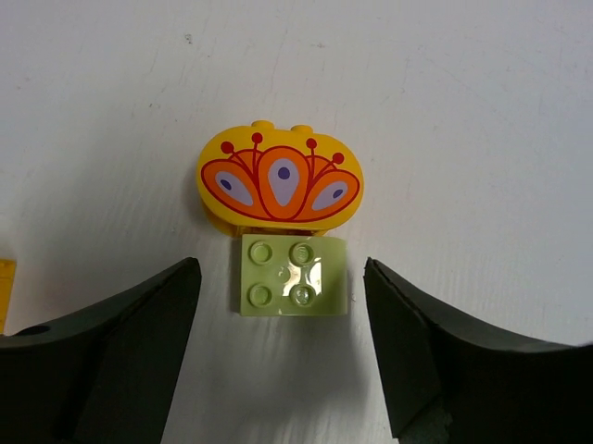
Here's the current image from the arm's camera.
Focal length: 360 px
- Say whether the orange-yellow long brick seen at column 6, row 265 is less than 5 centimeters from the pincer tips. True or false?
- False.
